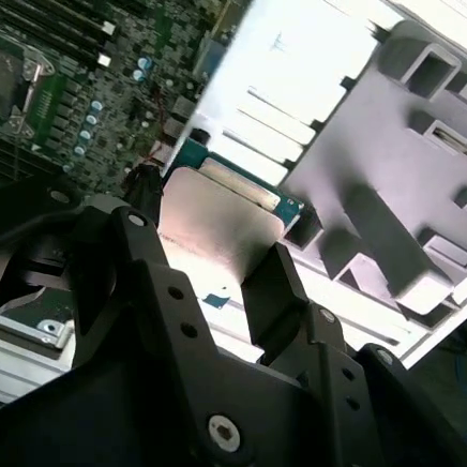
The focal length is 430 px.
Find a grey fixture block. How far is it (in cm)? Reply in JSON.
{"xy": [419, 286], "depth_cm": 26.3}
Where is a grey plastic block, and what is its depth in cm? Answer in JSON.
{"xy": [423, 66], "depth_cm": 30.7}
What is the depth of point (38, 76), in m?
0.33
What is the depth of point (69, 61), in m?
0.32
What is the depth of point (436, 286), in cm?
26.2
